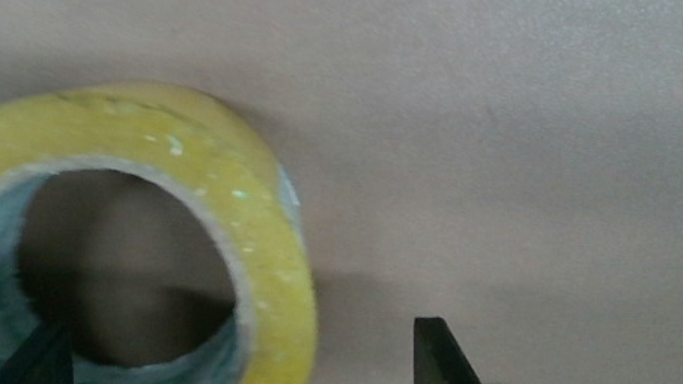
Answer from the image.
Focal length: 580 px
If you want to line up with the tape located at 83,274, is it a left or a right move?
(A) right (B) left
B

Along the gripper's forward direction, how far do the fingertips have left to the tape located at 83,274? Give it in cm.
1.1 centimetres

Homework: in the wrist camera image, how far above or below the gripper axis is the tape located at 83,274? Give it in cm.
1.2 centimetres up

